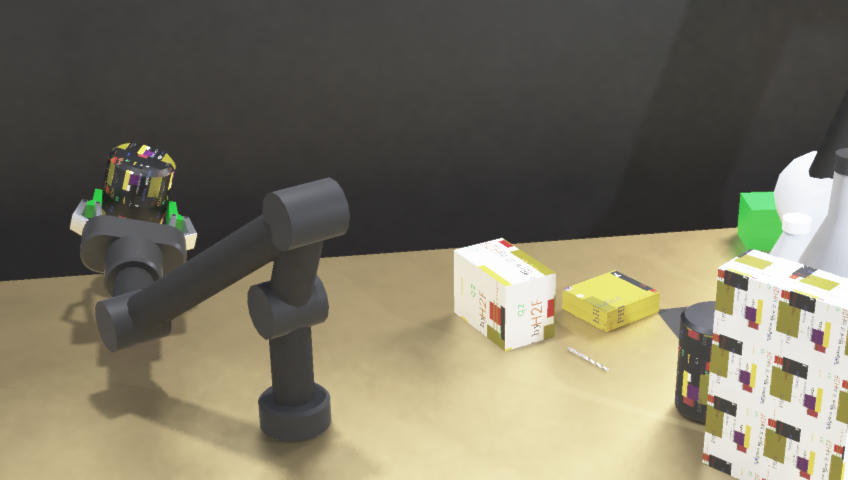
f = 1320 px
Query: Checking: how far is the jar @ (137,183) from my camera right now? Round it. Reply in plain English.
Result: The picture puts the jar @ (137,183) at a depth of 1.6 m.
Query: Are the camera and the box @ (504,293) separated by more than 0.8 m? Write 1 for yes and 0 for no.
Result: 1
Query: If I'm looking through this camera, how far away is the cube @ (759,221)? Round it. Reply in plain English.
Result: The cube @ (759,221) is at a depth of 1.7 m.
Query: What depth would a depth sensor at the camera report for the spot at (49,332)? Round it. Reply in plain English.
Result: The range from the camera to the spot at (49,332) is 1.6 m.
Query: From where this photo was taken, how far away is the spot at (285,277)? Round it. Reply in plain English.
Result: The estimated depth of the spot at (285,277) from the camera is 1.3 m.
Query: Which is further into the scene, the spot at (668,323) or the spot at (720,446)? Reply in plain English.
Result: From the camera's viewpoint, the farther of the spot at (668,323) and the spot at (720,446) is the spot at (668,323).
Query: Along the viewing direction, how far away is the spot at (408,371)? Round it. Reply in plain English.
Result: In camera coordinates, the spot at (408,371) has a depth of 1.5 m.
